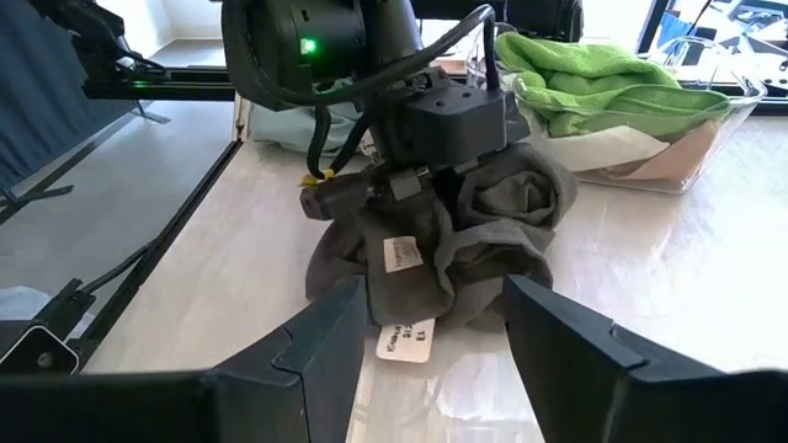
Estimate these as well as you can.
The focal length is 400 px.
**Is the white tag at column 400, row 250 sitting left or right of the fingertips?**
left

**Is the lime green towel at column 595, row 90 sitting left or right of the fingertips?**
right

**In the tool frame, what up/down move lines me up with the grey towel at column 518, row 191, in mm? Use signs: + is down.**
24

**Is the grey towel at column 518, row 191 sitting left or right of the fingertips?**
right

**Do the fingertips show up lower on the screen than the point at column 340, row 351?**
no

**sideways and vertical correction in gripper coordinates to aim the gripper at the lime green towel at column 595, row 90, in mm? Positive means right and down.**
182, -41

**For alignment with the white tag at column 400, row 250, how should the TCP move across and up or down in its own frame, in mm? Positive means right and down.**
-11, 55

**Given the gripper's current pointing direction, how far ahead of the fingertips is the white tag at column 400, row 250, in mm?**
150

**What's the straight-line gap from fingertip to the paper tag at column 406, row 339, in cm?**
17.2

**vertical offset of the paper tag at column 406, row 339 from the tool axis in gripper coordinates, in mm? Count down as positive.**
112

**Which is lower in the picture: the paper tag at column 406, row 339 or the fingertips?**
the paper tag at column 406, row 339

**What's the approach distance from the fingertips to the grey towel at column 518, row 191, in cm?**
18.4

